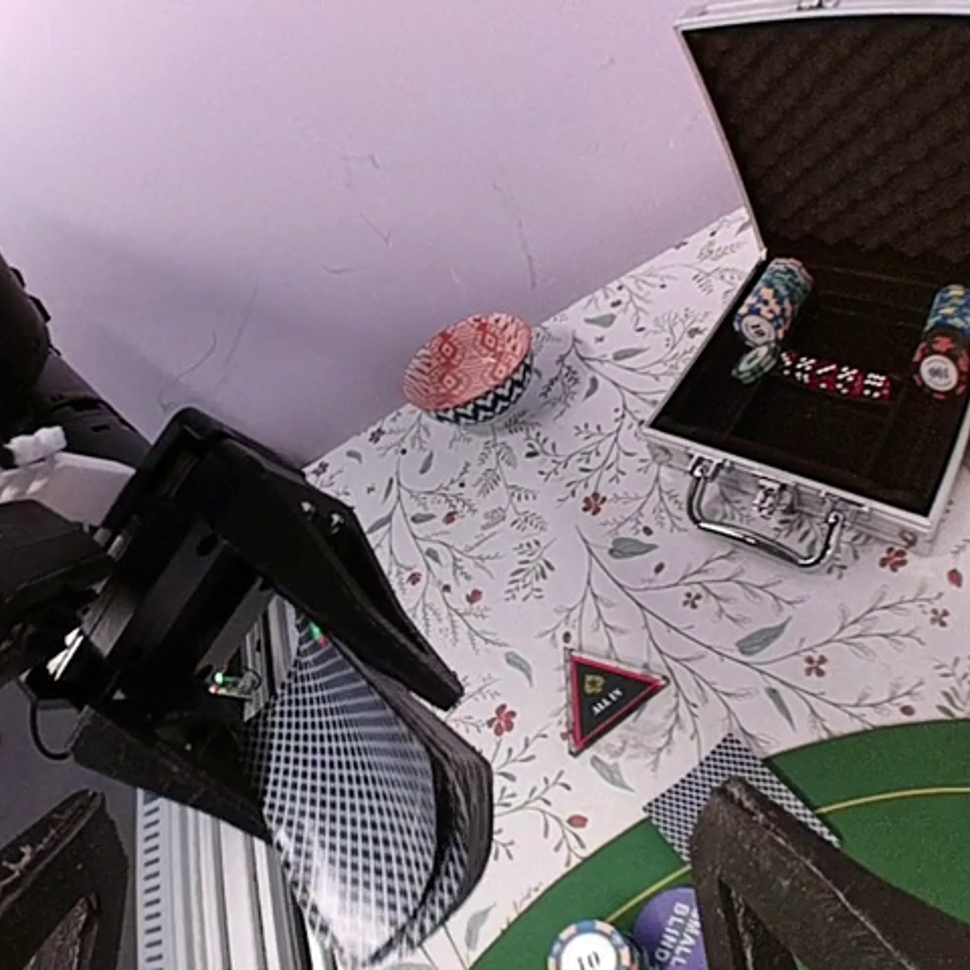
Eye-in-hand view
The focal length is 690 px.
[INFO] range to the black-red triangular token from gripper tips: 0.299 m
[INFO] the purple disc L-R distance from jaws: 0.124 m to the right
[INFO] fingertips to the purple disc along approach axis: 0.082 m
